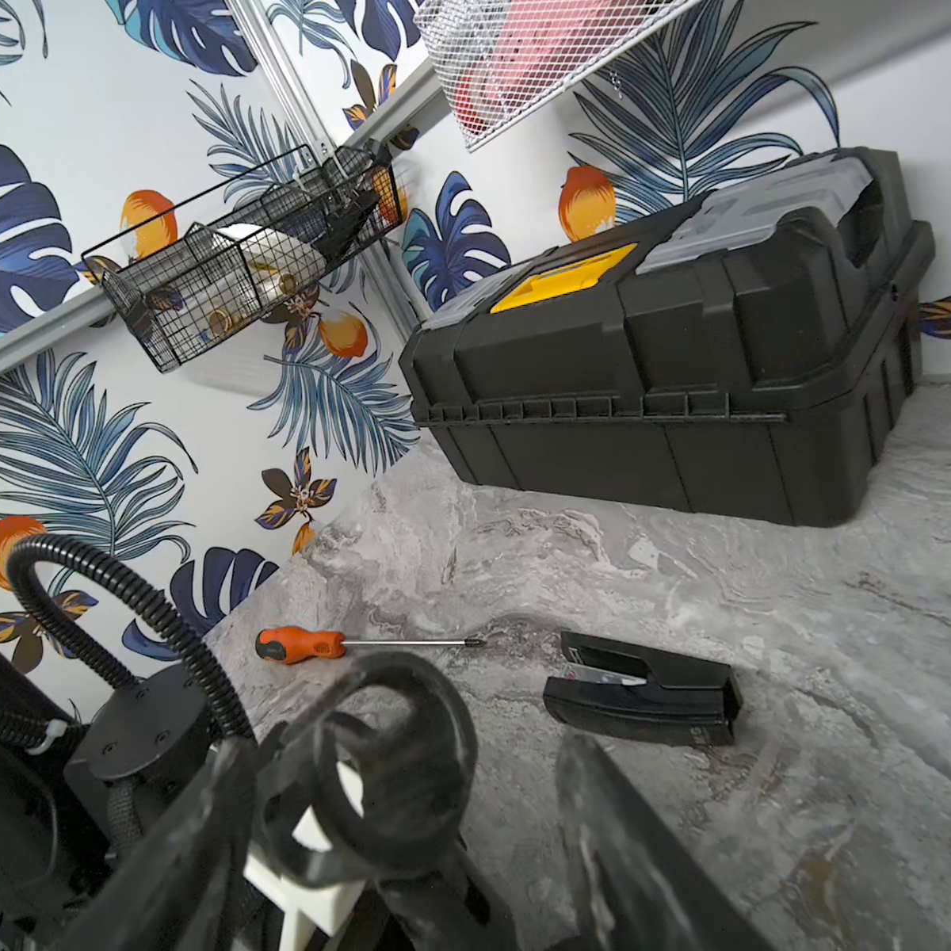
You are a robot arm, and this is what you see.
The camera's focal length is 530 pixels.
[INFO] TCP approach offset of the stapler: 159 millimeters
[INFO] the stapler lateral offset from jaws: 123 millimeters right
